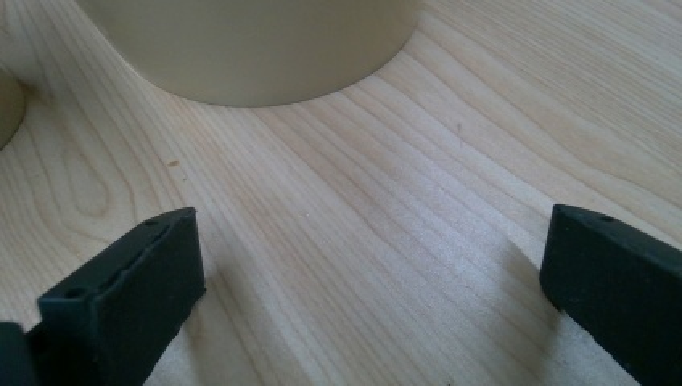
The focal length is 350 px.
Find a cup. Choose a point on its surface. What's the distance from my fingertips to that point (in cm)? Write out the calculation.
Where the fingertips would meet: at (368, 213), depth ≈ 11.2 cm
Cup: at (237, 52), depth ≈ 10.0 cm
Ahead = object depth - fingertip depth = 10.0 - 11.2 = -1.2 cm
Right of the fingertips ≈ -3.8 cm
Down from the fingertips ≈ -4.7 cm
Total distance = sqrt(ahead^2 + right^2 + down^2) = sqrt((-1.2)^2 + (-3.8)^2 + (-4.7)^2) = 6.2 cm
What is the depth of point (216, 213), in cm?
10.5
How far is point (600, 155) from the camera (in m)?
0.113
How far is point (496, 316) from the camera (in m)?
0.091
